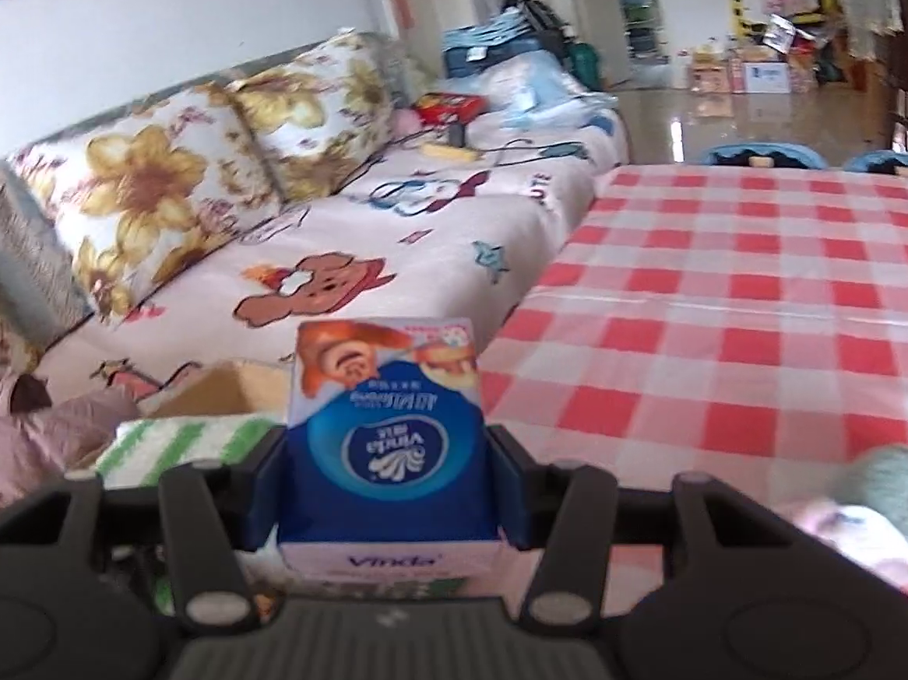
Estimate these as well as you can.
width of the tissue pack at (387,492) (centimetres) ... 4.1
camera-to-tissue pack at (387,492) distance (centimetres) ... 11.0
